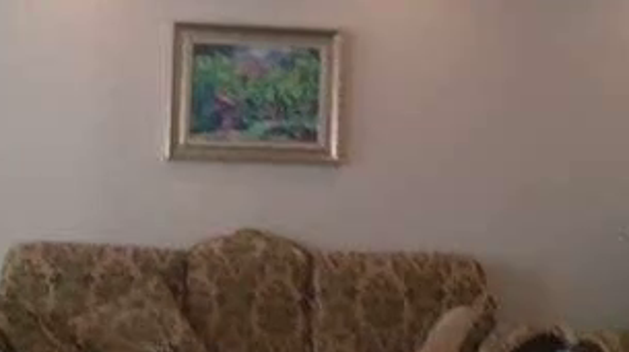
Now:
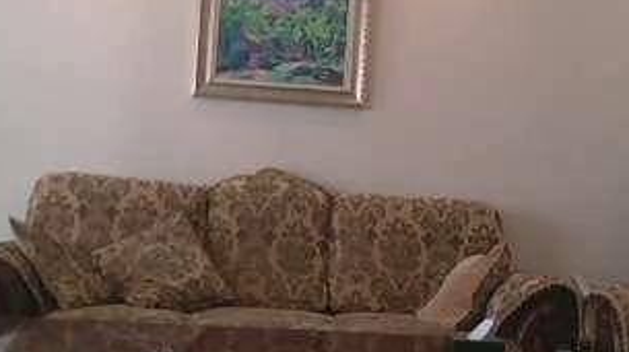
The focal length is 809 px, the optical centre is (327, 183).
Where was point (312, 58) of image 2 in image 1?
[285, 117]
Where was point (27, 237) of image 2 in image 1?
[0, 308]
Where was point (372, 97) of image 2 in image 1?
[347, 153]
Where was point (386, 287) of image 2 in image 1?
[371, 344]
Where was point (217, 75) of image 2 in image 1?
[191, 137]
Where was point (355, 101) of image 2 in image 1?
[331, 158]
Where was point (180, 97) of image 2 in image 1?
[153, 161]
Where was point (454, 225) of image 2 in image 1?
[436, 278]
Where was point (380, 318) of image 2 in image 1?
out of view
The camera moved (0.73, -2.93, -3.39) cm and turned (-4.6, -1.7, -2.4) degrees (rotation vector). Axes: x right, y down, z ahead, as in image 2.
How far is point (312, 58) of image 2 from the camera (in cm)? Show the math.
In image 1: (285, 117)
Lens distortion: small
Without the rotation = (285, 117) rotated by (4.6, 1.7, 2.4) degrees = (313, 50)
Parallax in y = 50 - 58 = -8 px, too small to triangulate
Depth by eye ≈ 371.3 cm
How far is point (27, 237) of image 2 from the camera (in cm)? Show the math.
In image 1: (0, 308)
Lens distortion: small
Without the rotation = (0, 308) rotated by (4.6, 1.7, 2.4) degrees = (27, 228)
Parallax in y = 228 - 237 = -9 px, too small to triangulate
Depth by eye ≈ 286.8 cm
